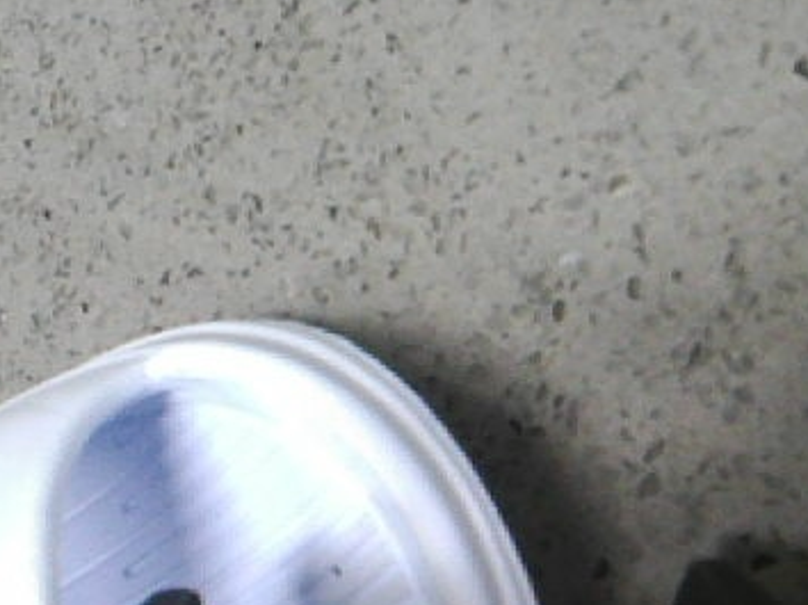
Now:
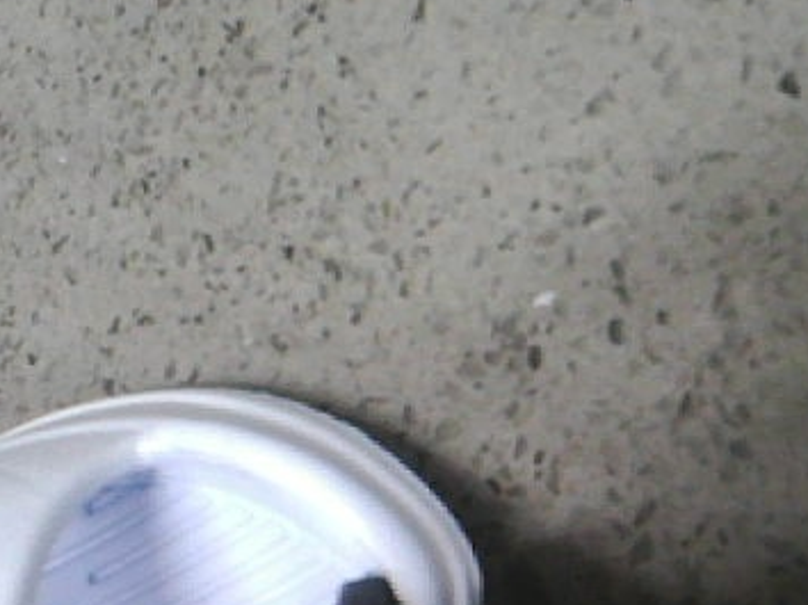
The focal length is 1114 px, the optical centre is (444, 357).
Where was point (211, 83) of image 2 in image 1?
[266, 55]
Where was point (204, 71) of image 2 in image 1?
[260, 45]
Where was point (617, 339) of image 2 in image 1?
[635, 294]
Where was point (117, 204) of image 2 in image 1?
[172, 165]
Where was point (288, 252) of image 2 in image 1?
[332, 212]
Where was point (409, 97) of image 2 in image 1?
[452, 72]
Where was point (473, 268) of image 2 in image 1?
[505, 229]
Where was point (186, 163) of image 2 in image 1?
[238, 128]
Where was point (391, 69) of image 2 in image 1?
[436, 46]
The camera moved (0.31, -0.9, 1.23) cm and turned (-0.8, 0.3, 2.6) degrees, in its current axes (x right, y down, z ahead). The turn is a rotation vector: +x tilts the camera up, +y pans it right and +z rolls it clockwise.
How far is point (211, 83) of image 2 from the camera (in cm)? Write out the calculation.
Match in image 1: (266, 55)
Lens distortion: small
Corrected for the turn = (266, 55) rotated by (0.8, -0.3, -2.6) degrees = (245, 47)
Parallax in y = 47 - 83 = -36 px
Pixels from centre = 47 - 357 = -310 px
Depth = (focal length * move down - pixels from centre * move ahead) / parallax = (1114 * (-0.9) - (-310) * 1.23) / (-36) = (-1002.6 - (-381.3)) / (-36) = -621.3 / (-36) = 17.3 cm
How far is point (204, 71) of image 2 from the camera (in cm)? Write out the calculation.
Match in image 1: (260, 45)
Lens distortion: small
Corrected for the turn = (260, 45) rotated by (0.8, -0.3, -2.6) degrees = (239, 37)
Parallax in x = 239 - 204 = 35 px
Pixels from centre = 239 - 444 = -205 px
Depth = (focal length * move right - pixels from centre * move ahead) / parallax = (1114 * 0.31 - (-205) * 1.23) / 35 = (345.34 - (-252.15)) / 35 = 597.49 / 35 = 17.1 cm
